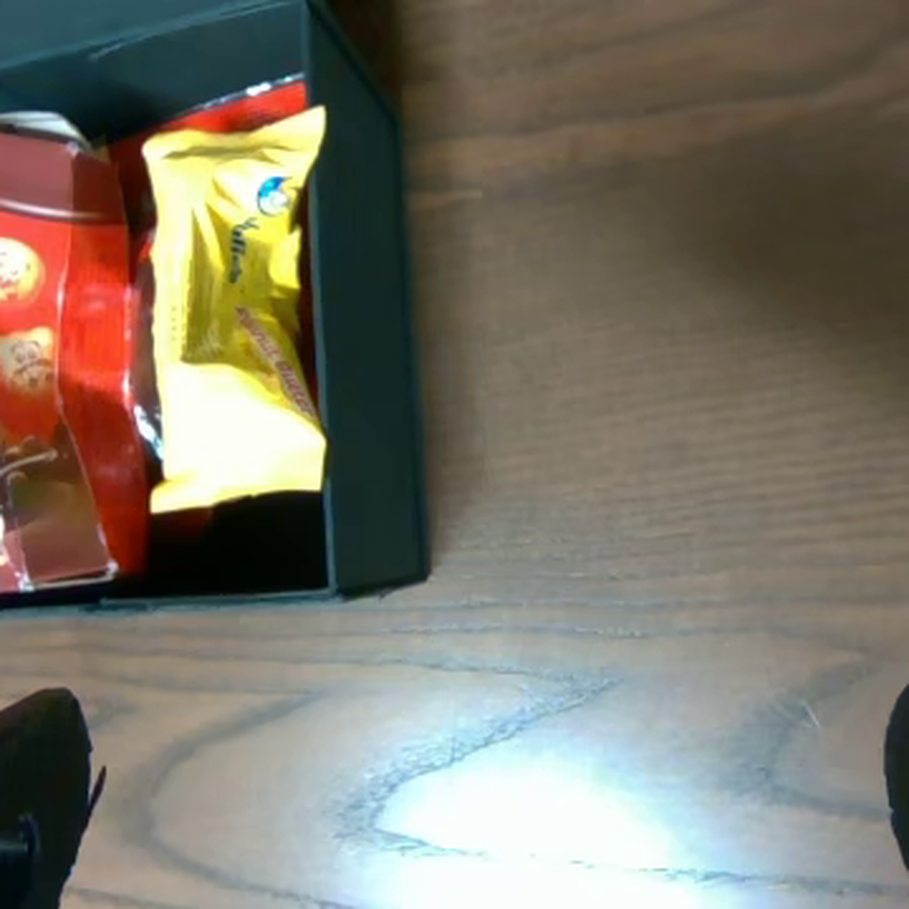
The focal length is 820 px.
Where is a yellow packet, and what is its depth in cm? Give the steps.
Position in the image: (243, 440)
Endpoints: (234, 134), (242, 495)
Apparent size = sqrt((242 - 234)**2 + (495 - 134)**2) = 361 px
True size ~ 10.5 cm
Depth = focal length * true size / apparent size = 820 * 10.5 / 361 = 23.9 cm
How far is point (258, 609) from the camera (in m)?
0.315
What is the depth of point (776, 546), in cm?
27.0
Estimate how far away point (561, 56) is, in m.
0.302
